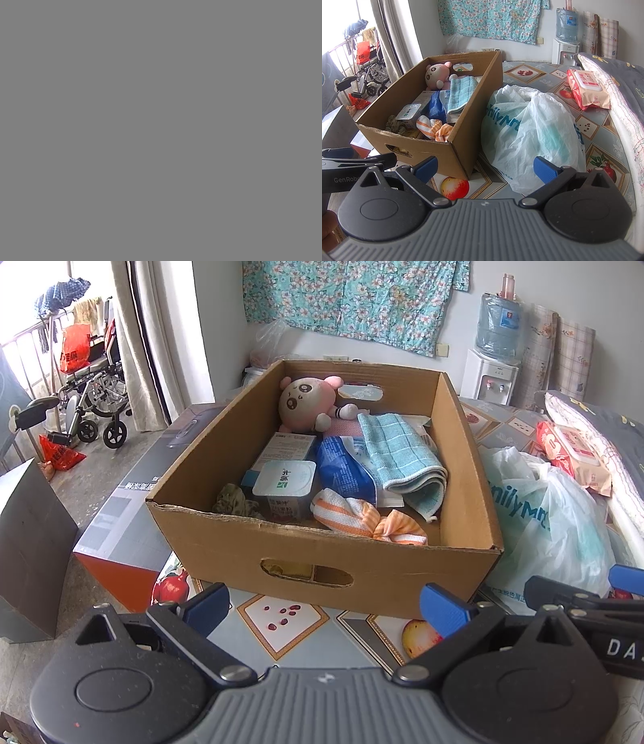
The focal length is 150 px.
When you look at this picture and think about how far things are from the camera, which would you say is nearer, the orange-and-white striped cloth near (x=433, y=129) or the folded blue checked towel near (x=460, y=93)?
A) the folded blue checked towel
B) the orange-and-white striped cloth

B)

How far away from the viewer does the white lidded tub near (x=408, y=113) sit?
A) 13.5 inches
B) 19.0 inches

A)

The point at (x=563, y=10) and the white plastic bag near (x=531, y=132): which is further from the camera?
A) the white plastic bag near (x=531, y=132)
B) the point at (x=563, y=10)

B)

